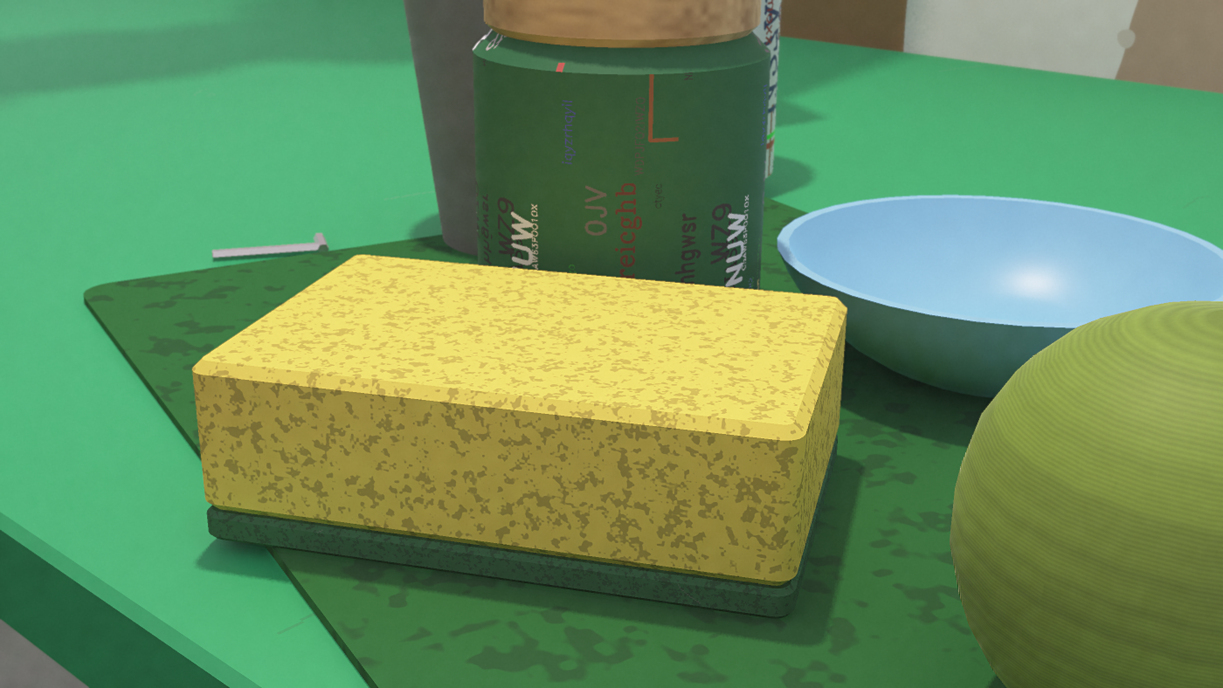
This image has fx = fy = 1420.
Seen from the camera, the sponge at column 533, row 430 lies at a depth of 24.7 cm.
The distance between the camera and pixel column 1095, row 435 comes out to 18.5 cm.
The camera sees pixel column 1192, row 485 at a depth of 17.5 cm.
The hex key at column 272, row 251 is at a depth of 45.5 cm.
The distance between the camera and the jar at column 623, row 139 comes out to 31.1 cm.
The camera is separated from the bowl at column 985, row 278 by 40.1 cm.
